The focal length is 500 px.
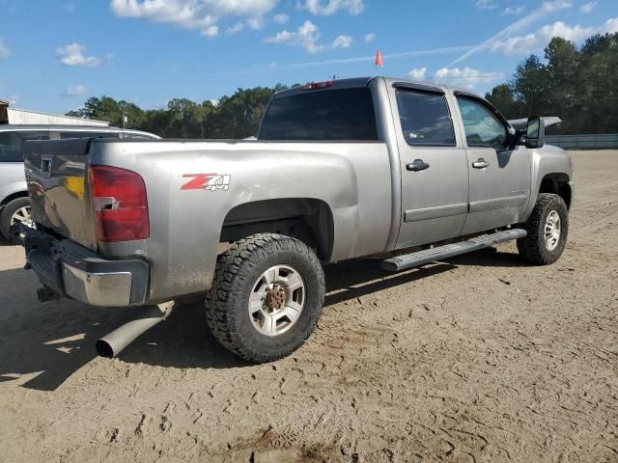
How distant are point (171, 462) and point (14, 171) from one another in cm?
642

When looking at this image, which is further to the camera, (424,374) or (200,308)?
(200,308)

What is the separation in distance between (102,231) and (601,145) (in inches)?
1885

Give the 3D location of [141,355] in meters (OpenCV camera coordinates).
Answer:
(-1.19, 0.88, 3.54)

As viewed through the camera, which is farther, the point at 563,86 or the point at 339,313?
the point at 563,86

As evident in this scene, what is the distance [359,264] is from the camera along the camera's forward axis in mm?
5832

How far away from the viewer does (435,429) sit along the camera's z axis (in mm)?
2574

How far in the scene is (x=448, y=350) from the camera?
3.50m

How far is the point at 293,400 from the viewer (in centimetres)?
290

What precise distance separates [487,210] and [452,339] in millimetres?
1731

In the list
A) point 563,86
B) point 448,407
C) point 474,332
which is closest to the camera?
point 448,407

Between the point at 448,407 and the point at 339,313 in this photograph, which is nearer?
the point at 448,407

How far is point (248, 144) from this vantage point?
316 centimetres

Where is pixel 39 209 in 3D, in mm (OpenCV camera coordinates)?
(-1993, -160, 3678)

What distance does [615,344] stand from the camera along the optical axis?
3537 mm

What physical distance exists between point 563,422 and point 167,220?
238 centimetres

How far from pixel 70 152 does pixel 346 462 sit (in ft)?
7.54

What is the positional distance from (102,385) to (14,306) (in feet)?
6.70

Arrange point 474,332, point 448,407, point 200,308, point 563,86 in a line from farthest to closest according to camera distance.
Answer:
point 563,86
point 200,308
point 474,332
point 448,407

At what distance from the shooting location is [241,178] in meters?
3.05

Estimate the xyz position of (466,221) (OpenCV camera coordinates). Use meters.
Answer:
(1.50, -0.10, 4.75)

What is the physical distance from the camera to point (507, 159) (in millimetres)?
5098

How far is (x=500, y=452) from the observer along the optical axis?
7.81 feet
